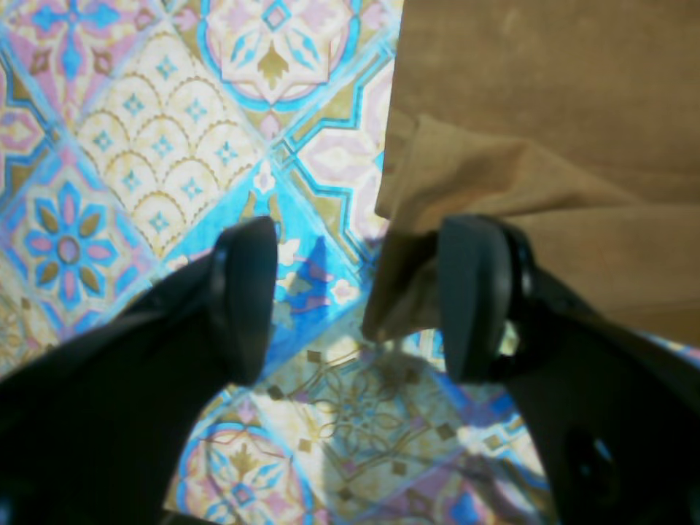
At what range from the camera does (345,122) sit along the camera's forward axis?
19.6 cm

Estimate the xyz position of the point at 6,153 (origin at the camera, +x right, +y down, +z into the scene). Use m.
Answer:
(-0.212, -0.067, 0.255)

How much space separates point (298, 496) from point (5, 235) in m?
0.245

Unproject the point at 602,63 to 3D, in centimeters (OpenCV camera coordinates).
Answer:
(10.7, -8.4, 16.1)

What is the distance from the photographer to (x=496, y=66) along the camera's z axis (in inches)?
6.83

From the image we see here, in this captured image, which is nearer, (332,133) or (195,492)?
(332,133)

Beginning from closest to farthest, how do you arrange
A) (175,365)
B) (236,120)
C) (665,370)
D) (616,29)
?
1. (665,370)
2. (175,365)
3. (616,29)
4. (236,120)

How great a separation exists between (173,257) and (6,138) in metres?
0.136

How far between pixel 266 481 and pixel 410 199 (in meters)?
0.180

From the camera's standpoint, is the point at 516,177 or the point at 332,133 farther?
the point at 332,133

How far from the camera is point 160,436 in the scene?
0.246 ft

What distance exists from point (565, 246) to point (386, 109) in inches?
4.03

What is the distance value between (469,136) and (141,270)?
0.642ft

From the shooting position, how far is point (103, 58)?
0.229 meters

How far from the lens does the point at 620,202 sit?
163 mm

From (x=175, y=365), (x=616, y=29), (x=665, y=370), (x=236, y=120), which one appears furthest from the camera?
(x=236, y=120)

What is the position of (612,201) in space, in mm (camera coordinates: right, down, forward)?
(113, -26, 164)

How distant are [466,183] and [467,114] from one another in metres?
0.037

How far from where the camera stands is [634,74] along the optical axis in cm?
15.8

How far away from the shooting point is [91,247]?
9.63 inches

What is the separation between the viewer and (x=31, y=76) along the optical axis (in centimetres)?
24.4

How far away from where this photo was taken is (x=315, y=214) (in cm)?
20.5
